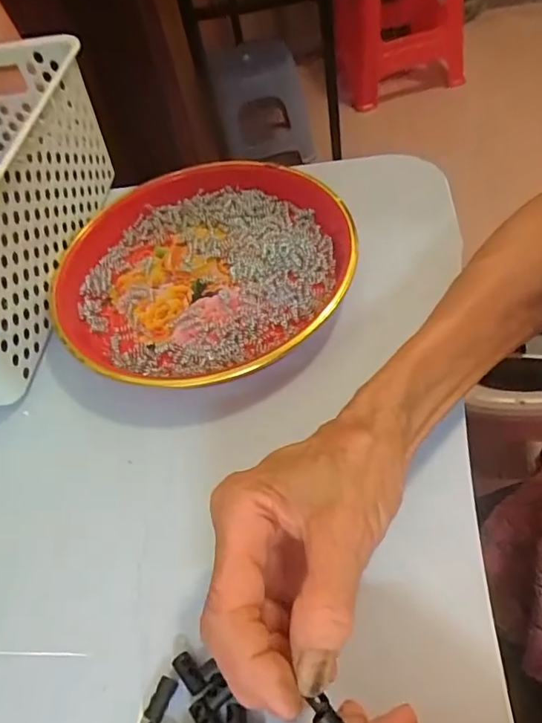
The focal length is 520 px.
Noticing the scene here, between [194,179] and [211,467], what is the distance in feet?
0.841

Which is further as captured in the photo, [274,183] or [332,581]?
[274,183]

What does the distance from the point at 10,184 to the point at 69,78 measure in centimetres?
14.0

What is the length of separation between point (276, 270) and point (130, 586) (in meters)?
0.233

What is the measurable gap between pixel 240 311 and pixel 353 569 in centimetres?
22.3

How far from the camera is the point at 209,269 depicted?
1.325 ft

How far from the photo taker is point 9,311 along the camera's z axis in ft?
1.125

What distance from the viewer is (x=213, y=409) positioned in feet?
1.084

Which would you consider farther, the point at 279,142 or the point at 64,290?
the point at 279,142

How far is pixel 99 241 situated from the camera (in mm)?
431

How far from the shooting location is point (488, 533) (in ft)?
1.266

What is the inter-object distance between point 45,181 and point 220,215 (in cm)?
13.2

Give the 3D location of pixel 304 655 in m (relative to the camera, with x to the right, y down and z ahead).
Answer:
(0.012, 0.104, 0.177)

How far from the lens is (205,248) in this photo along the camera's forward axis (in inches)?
16.40

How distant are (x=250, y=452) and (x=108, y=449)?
0.091 metres

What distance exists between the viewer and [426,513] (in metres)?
0.260

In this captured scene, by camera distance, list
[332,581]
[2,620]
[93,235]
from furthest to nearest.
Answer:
[93,235] → [2,620] → [332,581]

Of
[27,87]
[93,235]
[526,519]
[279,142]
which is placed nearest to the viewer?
[526,519]

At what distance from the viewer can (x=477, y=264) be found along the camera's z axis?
288 mm

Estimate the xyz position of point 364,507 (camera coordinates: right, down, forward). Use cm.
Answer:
(3.6, 5.6, 19.4)

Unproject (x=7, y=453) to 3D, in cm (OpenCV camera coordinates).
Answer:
(-17.5, 6.2, 34.3)

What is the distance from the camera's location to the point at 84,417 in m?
0.342

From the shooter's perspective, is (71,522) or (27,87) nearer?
(71,522)
